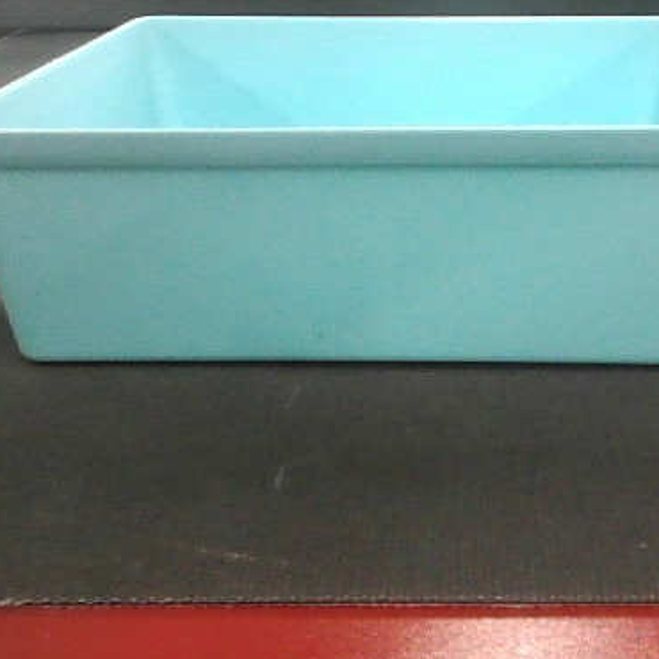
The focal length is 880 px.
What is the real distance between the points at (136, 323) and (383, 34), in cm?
25.7
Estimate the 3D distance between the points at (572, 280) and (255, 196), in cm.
12.2
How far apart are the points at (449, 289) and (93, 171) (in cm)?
13.8
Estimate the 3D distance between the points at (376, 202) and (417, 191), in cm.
1.6
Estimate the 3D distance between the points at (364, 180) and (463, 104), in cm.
23.4
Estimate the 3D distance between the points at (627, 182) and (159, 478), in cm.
19.1
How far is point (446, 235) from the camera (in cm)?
32.7
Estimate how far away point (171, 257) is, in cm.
33.2
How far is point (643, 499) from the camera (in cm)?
27.9
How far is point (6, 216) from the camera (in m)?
0.33
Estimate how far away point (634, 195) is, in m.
0.32
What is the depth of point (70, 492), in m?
0.29
